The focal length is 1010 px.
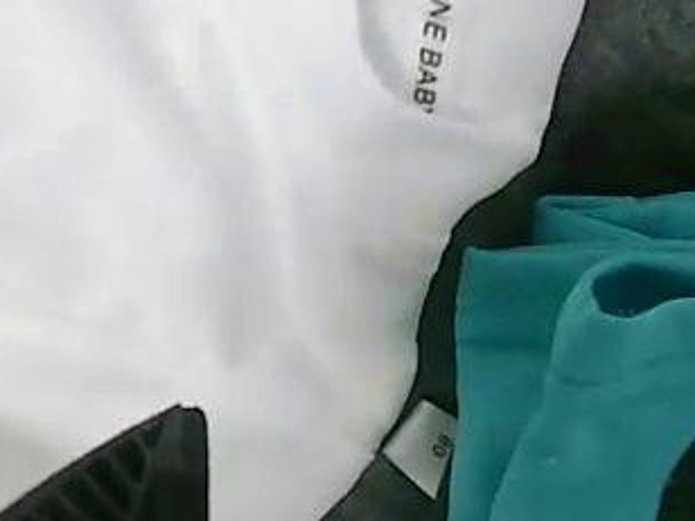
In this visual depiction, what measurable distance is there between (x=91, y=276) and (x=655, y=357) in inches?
3.96

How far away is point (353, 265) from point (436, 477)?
0.047 metres

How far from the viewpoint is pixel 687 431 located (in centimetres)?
17.3

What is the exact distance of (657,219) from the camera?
0.622 feet

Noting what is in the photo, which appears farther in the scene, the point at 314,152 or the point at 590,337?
the point at 314,152

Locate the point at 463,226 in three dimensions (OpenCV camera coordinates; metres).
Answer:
(0.023, -0.007, 0.205)

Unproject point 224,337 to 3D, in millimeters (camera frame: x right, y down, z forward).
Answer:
(-24, 15, 196)

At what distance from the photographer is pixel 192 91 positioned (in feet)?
0.620

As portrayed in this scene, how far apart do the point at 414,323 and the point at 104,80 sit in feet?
0.251

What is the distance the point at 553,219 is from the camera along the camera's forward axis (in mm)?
193

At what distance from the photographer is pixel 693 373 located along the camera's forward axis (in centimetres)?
17.1

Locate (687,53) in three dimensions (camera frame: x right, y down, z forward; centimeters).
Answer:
(6.8, -4.2, 21.1)

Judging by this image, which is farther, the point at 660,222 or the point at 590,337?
the point at 660,222

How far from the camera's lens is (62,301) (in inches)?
7.40

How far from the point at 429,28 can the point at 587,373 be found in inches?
2.96

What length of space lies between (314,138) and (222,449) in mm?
64

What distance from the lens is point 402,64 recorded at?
7.78 inches

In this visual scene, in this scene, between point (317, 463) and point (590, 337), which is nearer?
point (590, 337)

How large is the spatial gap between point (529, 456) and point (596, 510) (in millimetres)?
15

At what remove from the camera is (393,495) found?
209mm

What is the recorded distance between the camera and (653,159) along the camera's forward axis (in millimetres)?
207
